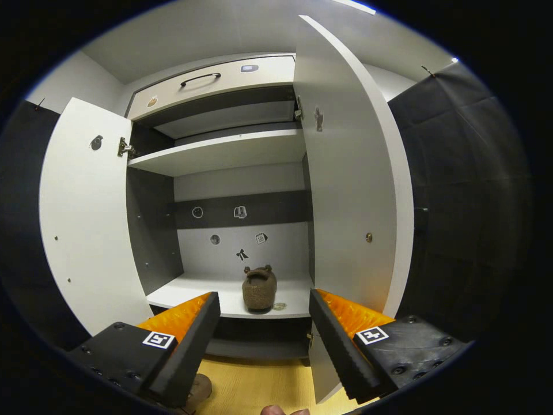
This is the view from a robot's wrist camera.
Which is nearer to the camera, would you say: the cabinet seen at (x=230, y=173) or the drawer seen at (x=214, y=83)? The drawer
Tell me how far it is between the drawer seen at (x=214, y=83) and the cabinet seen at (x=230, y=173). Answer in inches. About 14.8 in
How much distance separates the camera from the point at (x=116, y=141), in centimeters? About 30.6 cm
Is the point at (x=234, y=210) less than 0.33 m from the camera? No
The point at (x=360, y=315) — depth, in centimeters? About 8.7 cm
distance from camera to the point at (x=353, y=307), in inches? About 3.9 in
